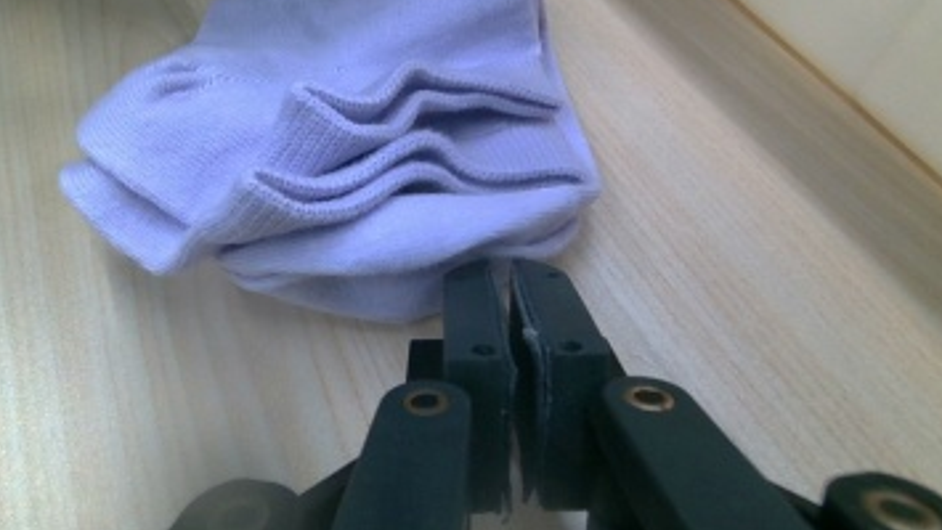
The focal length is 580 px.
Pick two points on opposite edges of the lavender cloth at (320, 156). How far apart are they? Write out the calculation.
Actual size ≈ 8.7 cm
Edge pixels: (76, 205), (568, 108)
Apparent size = √((568 − 76)² + (205 − 108)²) = 501 px
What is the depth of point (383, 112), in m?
0.096
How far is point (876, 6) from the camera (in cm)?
11.7
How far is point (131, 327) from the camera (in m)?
0.120
